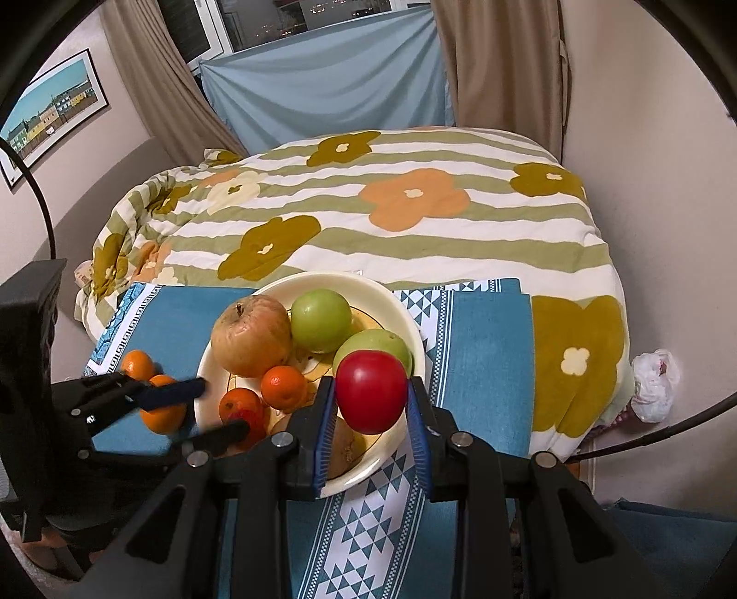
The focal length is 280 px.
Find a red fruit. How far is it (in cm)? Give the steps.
Position in the image: (369, 377)
Opposite edges: (371, 350), (371, 434)
Size in the image = 434 - 350 = 84 px
Actual size ≈ 3.5 cm
Distance = focal length × actual size / size in the image = 280 × 3.5 / 84 = 11.7 cm
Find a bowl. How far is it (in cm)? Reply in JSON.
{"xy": [374, 306], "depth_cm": 24.5}
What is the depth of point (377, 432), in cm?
11.0
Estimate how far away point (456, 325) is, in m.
0.235
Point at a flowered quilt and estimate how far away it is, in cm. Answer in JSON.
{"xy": [413, 208], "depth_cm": 65.3}
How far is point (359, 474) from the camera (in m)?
0.155
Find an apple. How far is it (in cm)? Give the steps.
Position in the image: (321, 313)
Opposite edges: (321, 289), (321, 353)
Size in the image = 353 - 289 = 64 px
Actual size ≈ 5.1 cm
Distance = focal length × actual size / size in the image = 280 × 5.1 / 64 = 22.3 cm
